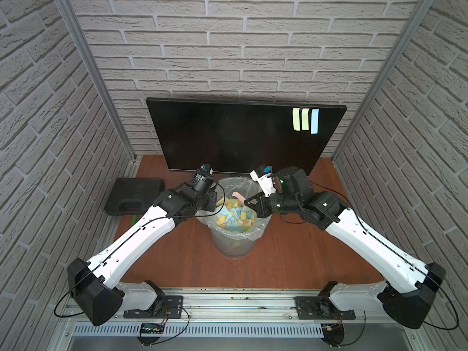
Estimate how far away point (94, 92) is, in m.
0.900
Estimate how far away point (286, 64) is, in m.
0.867
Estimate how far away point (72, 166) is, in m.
0.763
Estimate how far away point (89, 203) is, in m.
0.874
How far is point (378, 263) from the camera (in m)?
0.434
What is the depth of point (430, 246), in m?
0.686
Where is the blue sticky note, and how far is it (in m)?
(315, 112), 0.646 m
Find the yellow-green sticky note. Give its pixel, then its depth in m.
(305, 111), 0.651 m
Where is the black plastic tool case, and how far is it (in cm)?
(125, 199), 95.9 cm
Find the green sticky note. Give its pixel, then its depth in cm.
(296, 111), 64.9 cm
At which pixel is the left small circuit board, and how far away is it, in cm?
(146, 328), 73.5 cm
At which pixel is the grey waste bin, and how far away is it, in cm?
(228, 246), 77.0 cm
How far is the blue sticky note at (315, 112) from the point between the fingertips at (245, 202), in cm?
35.5
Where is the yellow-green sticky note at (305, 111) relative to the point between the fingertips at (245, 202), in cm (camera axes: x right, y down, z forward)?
17.9, -28.6, -5.0
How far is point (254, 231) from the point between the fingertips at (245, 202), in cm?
9.7
